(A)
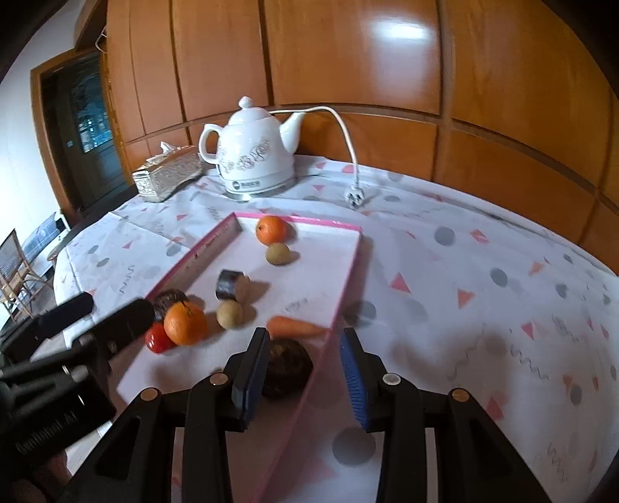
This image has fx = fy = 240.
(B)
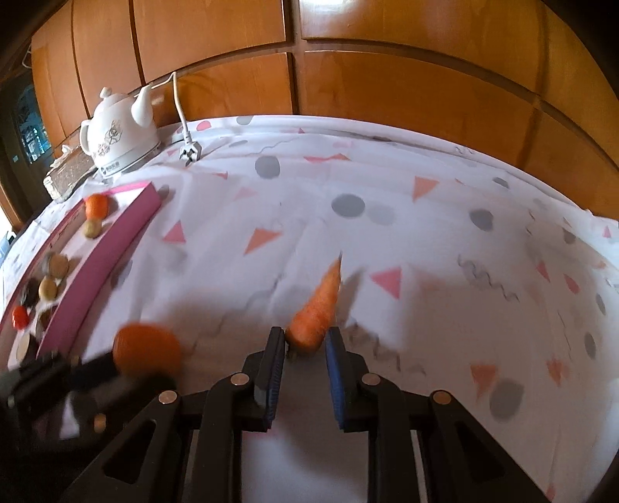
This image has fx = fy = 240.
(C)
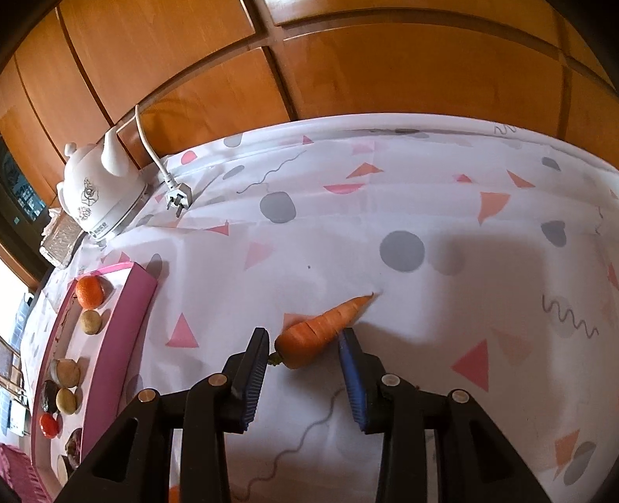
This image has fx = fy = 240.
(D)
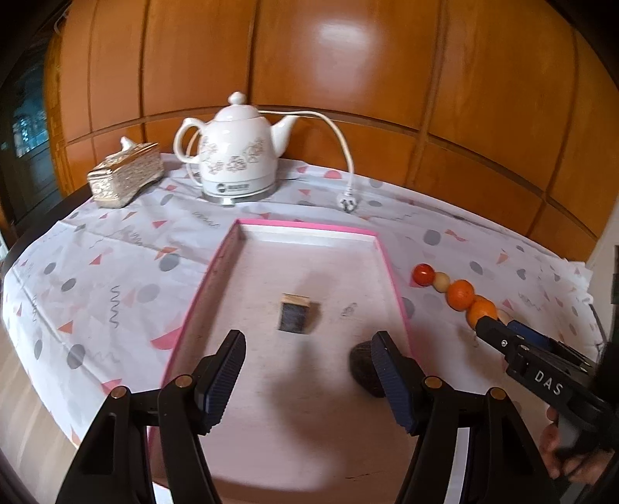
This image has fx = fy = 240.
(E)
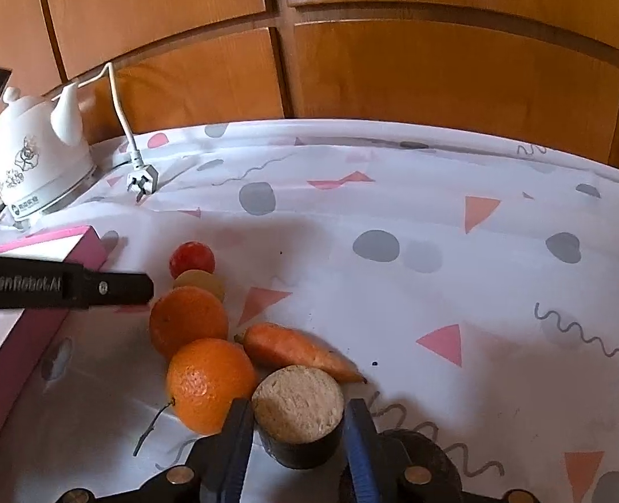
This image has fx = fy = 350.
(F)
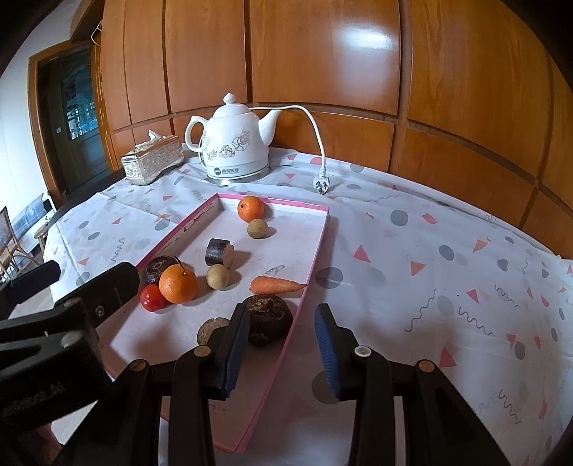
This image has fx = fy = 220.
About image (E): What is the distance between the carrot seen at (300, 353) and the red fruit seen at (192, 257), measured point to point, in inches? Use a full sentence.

Measured in 3D, the distance from the carrot seen at (300, 353) to the red fruit seen at (192, 257) is 3.9 in.

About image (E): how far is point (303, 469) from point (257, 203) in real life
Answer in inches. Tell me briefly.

Straight-line distance, point (257, 203) to point (303, 469): 7.8 in.

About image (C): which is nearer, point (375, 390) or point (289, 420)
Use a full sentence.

Between point (375, 390) and point (289, 420), the lens is nearest to point (375, 390).

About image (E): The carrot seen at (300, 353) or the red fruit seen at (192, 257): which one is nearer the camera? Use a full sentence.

Comparing the carrot seen at (300, 353) with the red fruit seen at (192, 257), the nearer to the camera is the carrot.

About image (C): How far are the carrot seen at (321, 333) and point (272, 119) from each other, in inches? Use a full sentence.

The straight-line distance between the carrot seen at (321, 333) and point (272, 119) is 11.6 in.

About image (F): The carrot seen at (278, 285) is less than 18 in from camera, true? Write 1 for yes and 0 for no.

1

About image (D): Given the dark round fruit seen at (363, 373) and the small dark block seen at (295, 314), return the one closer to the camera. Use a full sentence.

In the depth comparison of the dark round fruit seen at (363, 373) and the small dark block seen at (295, 314), the closer one is the dark round fruit.

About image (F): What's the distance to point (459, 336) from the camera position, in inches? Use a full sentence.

Looking through the camera, point (459, 336) is about 6.9 in away.

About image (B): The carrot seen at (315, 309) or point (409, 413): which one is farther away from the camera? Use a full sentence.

Of the carrot seen at (315, 309) and point (409, 413), the one farther from the camera is the carrot seen at (315, 309).

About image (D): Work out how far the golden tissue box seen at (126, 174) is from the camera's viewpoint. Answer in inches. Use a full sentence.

Measured from the camera, the golden tissue box seen at (126, 174) is 14.4 in away.

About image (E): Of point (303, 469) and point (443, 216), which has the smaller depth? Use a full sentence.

The nearer to the camera, of point (303, 469) and point (443, 216), is point (303, 469).

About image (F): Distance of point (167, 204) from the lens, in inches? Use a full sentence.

Point (167, 204) sits 15.7 in from the camera.

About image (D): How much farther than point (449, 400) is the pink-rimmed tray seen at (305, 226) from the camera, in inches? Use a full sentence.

The depth of the pink-rimmed tray seen at (305, 226) minus the depth of point (449, 400) comes out to 9.6 in.

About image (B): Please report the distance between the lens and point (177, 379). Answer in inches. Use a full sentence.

The image puts point (177, 379) at a depth of 4.6 in.

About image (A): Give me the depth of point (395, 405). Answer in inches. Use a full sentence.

The image puts point (395, 405) at a depth of 2.6 in.

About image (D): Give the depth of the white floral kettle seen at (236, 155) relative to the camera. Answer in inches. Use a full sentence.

The distance between the lens and the white floral kettle seen at (236, 155) is 13.4 in.

